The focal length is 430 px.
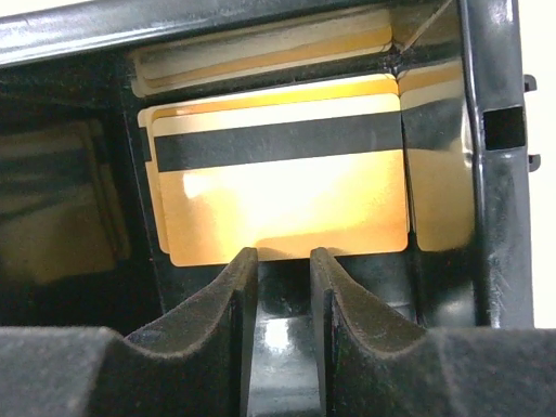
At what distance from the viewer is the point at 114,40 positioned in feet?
0.269

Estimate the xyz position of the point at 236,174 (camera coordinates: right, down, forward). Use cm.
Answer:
(-1.4, -1.2, 14.7)

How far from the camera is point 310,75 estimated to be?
140mm

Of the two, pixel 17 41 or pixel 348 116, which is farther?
pixel 348 116

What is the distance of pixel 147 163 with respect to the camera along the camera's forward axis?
0.150 metres

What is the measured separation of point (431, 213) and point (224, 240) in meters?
0.073

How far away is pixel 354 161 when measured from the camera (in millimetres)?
142

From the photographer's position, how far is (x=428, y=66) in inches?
3.70

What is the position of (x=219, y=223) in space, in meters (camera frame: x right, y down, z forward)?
(-0.021, 0.005, 0.151)

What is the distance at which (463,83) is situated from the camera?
7.5 centimetres

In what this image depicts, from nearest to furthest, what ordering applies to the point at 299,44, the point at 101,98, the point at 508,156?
the point at 508,156 → the point at 299,44 → the point at 101,98

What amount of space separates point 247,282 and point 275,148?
0.051 meters

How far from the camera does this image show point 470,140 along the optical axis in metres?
0.076

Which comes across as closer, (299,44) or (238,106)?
(299,44)

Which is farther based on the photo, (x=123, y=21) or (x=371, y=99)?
(x=371, y=99)

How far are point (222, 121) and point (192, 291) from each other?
6.3cm

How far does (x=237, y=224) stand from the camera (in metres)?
0.150

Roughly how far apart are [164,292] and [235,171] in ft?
0.175

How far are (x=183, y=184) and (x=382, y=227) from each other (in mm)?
70

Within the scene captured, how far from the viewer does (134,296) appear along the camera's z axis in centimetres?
14.3

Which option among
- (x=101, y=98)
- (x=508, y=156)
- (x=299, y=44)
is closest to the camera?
(x=508, y=156)

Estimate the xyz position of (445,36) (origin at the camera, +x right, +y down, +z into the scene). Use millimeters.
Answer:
(32, -32, 79)
